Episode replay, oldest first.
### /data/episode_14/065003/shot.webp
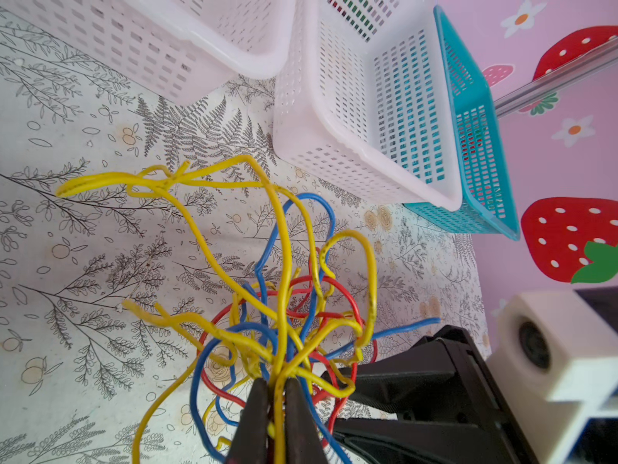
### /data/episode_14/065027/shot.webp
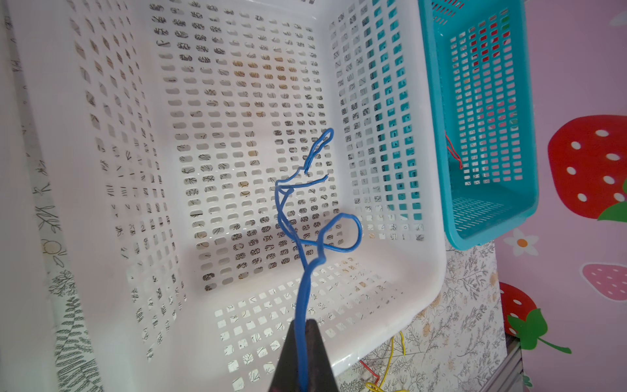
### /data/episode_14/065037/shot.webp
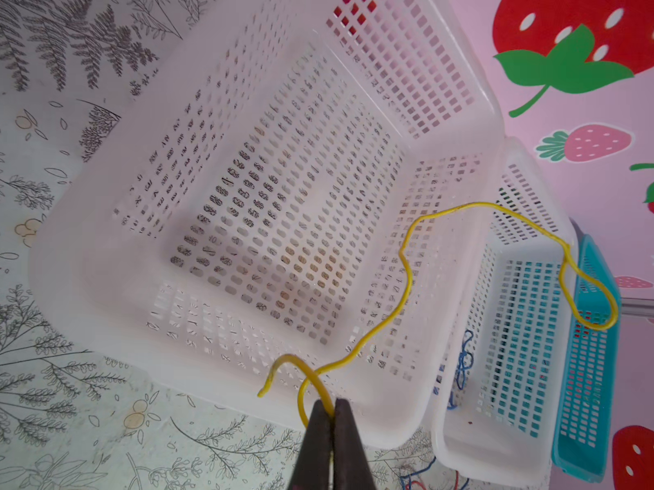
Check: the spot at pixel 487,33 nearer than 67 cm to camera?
yes
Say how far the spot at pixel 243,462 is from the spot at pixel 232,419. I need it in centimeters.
approx. 4.1 cm
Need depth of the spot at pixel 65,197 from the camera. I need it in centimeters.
approx. 11.6 cm
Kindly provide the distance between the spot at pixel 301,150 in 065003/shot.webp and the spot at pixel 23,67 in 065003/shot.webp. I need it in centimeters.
approx. 21.4 cm
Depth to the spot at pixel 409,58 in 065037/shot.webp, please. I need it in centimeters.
approx. 29.7 cm
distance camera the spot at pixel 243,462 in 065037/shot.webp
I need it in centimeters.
approx. 24.6 cm
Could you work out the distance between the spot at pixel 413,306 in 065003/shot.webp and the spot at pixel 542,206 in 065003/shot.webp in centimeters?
approx. 45.5 cm
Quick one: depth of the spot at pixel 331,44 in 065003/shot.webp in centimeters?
approx. 42.4 cm
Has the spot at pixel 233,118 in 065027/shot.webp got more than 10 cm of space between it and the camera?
yes
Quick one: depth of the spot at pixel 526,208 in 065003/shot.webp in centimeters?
approx. 68.2 cm
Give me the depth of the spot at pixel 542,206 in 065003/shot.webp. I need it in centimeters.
approx. 66.1 cm
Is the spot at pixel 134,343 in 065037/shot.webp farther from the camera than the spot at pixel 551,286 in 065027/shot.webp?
no
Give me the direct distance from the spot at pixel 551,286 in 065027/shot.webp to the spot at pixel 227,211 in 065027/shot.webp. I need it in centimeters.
approx. 68.8 cm
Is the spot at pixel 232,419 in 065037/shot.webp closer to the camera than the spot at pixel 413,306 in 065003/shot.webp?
yes
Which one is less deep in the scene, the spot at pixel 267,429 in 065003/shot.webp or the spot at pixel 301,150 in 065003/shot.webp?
the spot at pixel 267,429 in 065003/shot.webp
